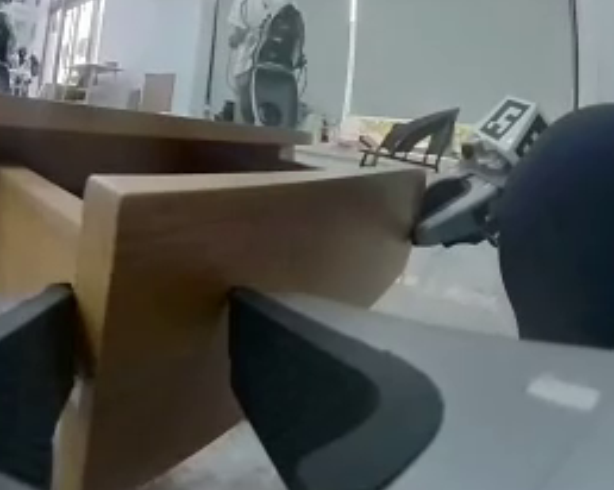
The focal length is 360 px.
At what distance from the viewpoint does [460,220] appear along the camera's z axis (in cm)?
39.9

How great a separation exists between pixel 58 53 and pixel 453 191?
7286 mm

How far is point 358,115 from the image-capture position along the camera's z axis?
318.6 cm

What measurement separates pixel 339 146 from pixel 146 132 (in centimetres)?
304.2

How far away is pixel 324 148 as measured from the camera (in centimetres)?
316.3

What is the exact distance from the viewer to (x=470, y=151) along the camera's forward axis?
0.43m

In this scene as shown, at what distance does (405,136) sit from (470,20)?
1588 millimetres

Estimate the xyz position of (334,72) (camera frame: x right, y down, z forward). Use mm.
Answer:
(330, -1518, 3159)

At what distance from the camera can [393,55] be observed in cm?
292.6

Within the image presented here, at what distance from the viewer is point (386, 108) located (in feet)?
10.07

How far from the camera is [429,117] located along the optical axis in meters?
1.95

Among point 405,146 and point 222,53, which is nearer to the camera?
point 405,146

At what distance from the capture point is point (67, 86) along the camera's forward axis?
164.49 inches

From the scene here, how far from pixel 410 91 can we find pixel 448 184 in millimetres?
2862

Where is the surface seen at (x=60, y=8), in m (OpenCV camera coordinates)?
(-4.426, -4.350, 4.620)

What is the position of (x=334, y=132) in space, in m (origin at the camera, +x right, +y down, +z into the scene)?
(0.275, -0.965, 3.205)

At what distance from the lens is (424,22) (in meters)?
2.75

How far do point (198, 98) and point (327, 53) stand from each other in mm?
1595

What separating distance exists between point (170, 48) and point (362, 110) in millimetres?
2557
